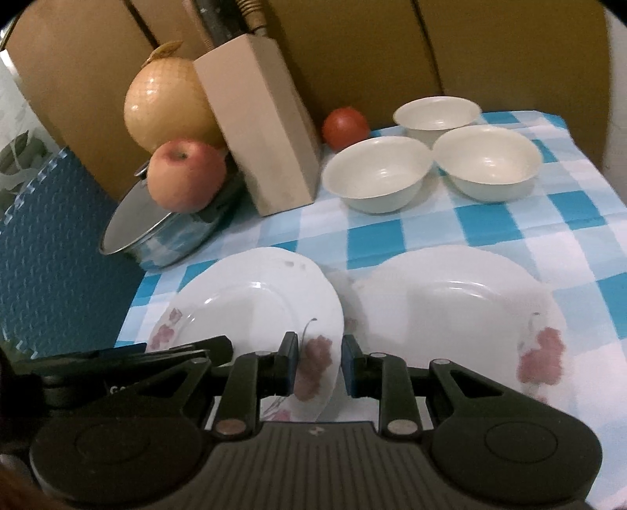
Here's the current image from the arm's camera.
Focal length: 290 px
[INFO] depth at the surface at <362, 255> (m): 0.272
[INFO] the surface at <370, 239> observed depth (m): 0.281
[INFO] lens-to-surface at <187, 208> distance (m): 0.280
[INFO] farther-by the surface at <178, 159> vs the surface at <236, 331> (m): 0.054
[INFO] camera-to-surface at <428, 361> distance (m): 0.182
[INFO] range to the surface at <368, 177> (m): 0.321
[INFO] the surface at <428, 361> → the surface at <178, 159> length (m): 0.278
